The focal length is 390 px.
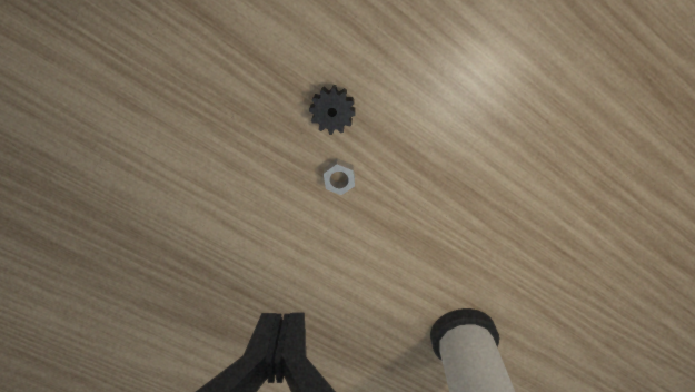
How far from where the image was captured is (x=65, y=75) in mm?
396

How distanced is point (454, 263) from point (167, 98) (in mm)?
378

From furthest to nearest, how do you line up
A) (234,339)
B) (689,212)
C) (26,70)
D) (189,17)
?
1. (234,339)
2. (689,212)
3. (26,70)
4. (189,17)

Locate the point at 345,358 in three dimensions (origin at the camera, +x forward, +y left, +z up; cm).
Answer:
(56.7, 0.3, -23.5)

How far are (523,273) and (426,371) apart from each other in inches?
8.25

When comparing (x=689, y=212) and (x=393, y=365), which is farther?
(x=393, y=365)

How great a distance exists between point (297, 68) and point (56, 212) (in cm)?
33.9

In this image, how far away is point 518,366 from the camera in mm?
570

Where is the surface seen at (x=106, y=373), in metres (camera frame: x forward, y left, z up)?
(0.590, 0.363, -0.267)

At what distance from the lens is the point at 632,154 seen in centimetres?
42.2

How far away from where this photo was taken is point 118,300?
526 mm

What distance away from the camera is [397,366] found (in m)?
0.574

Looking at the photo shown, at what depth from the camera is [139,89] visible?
40.1 cm

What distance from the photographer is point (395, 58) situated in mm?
383

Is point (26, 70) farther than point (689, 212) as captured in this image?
No

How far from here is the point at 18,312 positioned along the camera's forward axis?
1.767 feet

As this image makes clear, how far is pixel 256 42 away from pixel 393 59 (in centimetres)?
13.3
